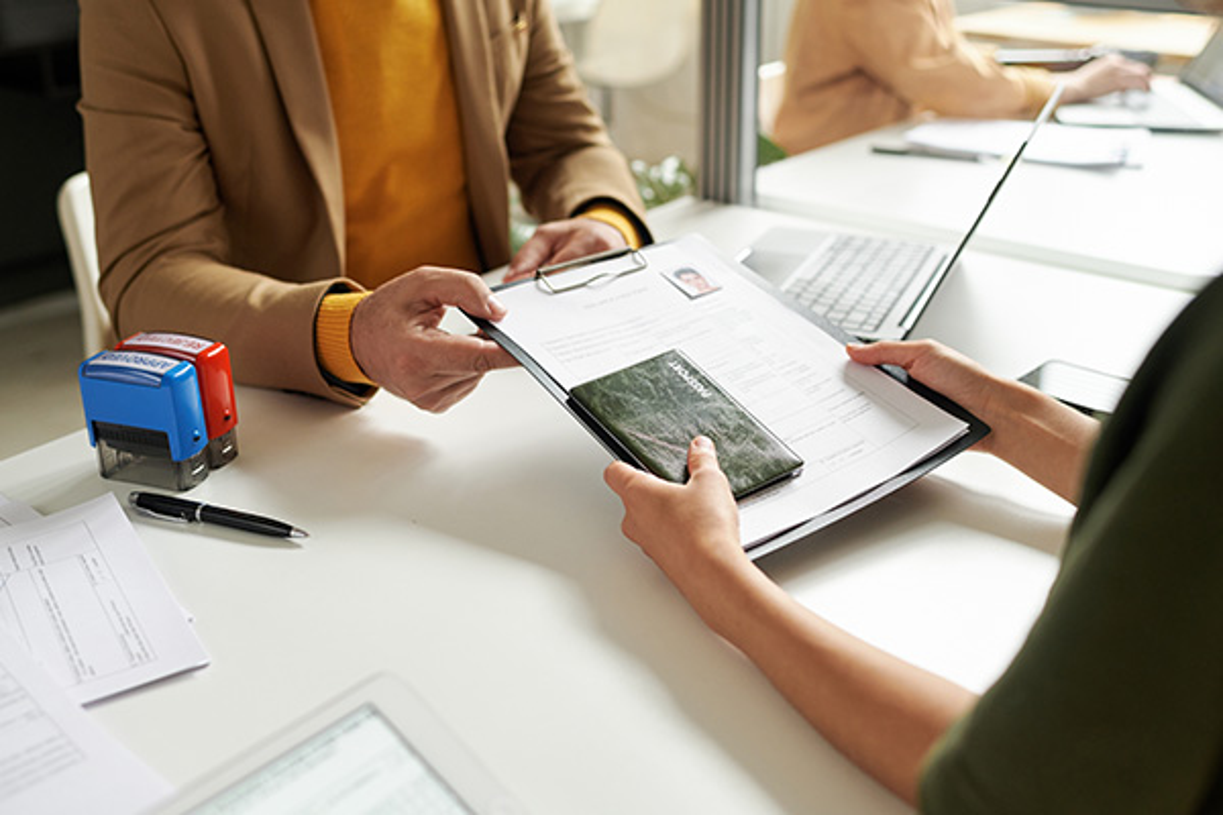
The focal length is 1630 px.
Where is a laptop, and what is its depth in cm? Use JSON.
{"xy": [869, 265], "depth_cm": 133.3}
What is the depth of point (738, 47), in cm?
147.6
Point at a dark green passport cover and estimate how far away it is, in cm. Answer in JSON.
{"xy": [679, 418], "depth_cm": 100.6}
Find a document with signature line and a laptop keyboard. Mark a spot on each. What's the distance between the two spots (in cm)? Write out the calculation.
Document with signature line: pixel (747, 363), depth ≈ 106.0 cm
Laptop keyboard: pixel (857, 280), depth ≈ 130.2 cm
Gap in the image plane ≈ 13.0 cm
Depth gap = 130.2 - 106.0 = 24.2 cm
Distance = sqrt(gap in the image plane^2 + depth gap^2) = sqrt(13.0^2 + 24.2^2) = 27.5 cm
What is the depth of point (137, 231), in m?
1.219
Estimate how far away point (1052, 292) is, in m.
1.328
